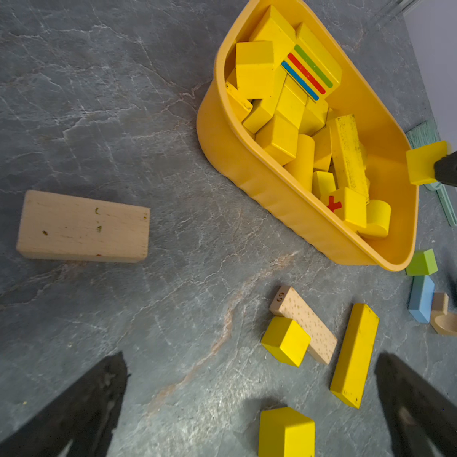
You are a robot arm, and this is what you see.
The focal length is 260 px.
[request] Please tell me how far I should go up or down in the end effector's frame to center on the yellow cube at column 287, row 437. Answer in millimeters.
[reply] Down: 117 millimeters.
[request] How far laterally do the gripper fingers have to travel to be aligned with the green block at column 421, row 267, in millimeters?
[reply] Right: 243 millimeters.
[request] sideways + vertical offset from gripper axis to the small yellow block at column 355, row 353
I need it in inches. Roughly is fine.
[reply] Right: 4 inches / down: 5 inches.
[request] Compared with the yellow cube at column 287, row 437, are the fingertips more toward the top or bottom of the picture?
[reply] Top.
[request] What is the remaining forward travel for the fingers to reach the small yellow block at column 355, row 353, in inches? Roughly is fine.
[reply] 4 inches.
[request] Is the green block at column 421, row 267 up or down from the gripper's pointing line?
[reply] Down.
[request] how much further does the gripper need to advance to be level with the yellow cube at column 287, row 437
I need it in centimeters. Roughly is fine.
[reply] 4 centimeters.
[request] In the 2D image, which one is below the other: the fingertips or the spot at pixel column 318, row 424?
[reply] The spot at pixel column 318, row 424.
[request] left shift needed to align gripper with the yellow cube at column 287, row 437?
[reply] No.
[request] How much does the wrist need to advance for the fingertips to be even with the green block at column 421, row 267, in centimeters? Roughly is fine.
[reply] 22 centimeters.
